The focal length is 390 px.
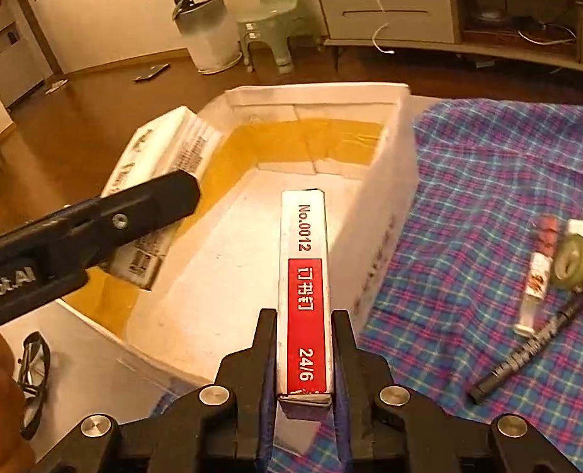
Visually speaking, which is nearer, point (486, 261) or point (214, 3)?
point (486, 261)

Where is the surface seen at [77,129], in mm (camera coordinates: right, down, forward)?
(-1568, -760, 2439)

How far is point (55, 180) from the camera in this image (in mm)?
1948

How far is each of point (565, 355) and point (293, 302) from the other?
0.252 meters

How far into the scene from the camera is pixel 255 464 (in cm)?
6.7

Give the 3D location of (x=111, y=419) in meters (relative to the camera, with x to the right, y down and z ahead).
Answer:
(-0.039, 0.039, 0.070)

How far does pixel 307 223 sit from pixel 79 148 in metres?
2.516

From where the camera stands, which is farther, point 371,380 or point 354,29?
point 354,29

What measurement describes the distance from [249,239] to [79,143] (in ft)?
7.618

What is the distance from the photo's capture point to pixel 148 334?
367 mm

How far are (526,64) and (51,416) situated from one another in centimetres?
189.8

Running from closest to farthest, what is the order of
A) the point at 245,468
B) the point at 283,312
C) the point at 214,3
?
the point at 245,468 < the point at 283,312 < the point at 214,3

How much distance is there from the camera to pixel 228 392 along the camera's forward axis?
0.263 ft

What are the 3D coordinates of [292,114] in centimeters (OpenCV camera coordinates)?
(0.1, -13.4, 41.4)

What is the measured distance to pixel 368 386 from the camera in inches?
3.35

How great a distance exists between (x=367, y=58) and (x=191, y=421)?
1.977m

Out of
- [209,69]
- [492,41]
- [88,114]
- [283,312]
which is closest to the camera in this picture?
[283,312]

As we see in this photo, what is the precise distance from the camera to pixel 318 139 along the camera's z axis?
424mm

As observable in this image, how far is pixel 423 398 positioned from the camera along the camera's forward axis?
0.253 ft

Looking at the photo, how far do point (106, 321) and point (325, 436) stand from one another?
22.7cm

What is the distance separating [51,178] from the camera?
197.9cm

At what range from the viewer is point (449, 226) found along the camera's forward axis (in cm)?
35.5

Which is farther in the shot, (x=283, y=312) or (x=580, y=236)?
(x=580, y=236)
